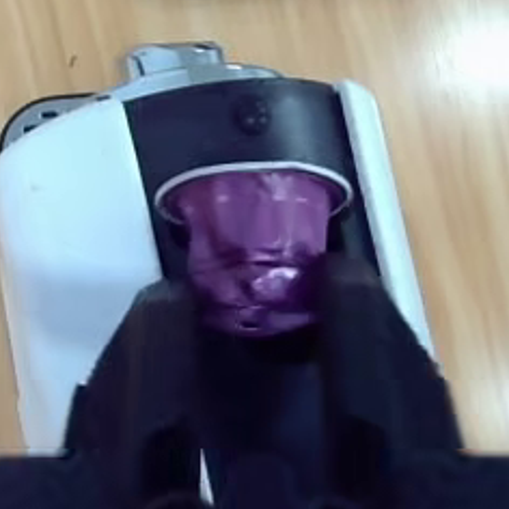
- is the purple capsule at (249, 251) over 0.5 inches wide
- yes
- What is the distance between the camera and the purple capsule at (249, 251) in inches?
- About 4.3 inches.
